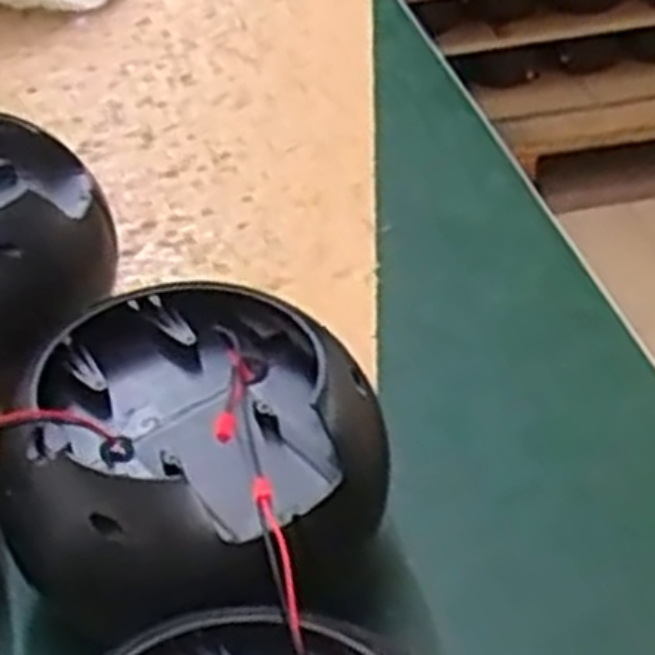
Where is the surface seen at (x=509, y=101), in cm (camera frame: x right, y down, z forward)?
(27.9, -34.7, 184.6)

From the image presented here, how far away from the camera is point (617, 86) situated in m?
1.864

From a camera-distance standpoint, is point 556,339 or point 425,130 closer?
point 556,339

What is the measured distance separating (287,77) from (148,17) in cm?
12.6

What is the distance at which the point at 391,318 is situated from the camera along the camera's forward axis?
1.729 feet

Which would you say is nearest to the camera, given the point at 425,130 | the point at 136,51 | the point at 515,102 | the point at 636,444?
the point at 636,444

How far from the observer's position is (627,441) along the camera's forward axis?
0.468 m

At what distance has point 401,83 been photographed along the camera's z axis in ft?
2.269

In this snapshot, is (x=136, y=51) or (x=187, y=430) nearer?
(x=187, y=430)

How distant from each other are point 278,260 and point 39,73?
0.253 m

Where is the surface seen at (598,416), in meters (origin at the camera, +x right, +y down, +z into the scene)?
(0.111, 0.037, 0.481)

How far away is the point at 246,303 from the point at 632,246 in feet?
4.937

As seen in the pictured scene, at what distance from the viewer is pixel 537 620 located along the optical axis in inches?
15.96

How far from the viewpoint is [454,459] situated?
46.8 cm

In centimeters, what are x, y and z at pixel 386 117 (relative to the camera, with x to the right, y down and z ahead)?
(3.2, -11.6, 65.9)

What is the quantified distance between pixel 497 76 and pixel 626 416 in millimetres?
1449

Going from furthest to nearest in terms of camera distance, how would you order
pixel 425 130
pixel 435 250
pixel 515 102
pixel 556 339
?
1. pixel 515 102
2. pixel 425 130
3. pixel 435 250
4. pixel 556 339

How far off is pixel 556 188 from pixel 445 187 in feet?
4.112

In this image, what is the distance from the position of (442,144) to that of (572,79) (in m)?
1.295

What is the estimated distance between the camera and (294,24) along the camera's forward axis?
0.759 m

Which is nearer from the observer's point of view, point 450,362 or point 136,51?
point 450,362

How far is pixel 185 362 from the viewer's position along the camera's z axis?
404mm

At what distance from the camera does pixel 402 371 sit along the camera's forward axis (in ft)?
1.658
